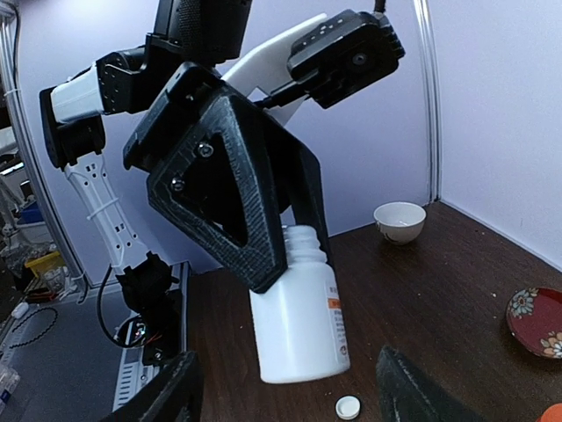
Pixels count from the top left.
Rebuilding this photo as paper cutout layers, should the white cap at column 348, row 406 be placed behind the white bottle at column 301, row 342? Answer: Yes.
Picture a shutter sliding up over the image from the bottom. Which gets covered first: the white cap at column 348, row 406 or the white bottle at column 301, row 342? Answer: The white cap.
